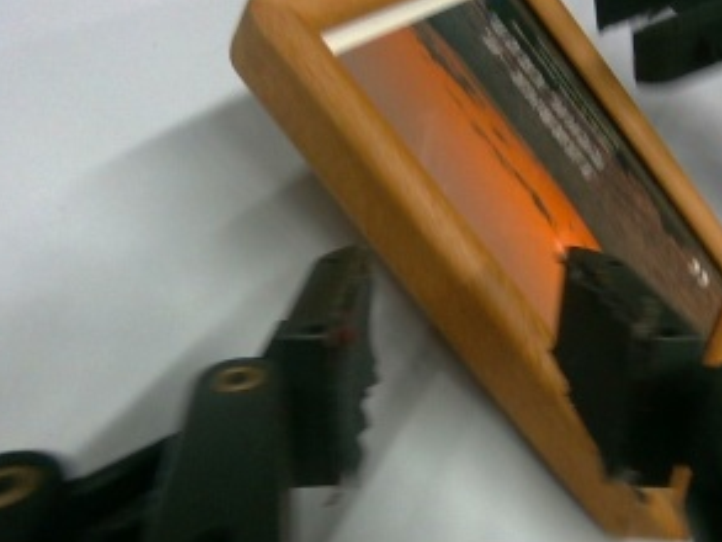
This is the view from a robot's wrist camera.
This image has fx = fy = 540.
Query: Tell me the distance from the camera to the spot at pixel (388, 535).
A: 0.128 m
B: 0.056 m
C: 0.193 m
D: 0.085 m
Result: A
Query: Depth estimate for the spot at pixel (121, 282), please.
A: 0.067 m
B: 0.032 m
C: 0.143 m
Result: C
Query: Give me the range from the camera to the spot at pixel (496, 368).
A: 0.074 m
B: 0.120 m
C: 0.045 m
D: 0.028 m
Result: B
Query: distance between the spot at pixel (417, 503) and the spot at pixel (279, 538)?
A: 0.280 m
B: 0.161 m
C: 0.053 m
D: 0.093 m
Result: D
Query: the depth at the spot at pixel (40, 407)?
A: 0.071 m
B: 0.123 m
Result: B
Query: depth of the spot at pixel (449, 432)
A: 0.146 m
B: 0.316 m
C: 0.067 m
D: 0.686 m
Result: A
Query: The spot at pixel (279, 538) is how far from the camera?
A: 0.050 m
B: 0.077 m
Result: A
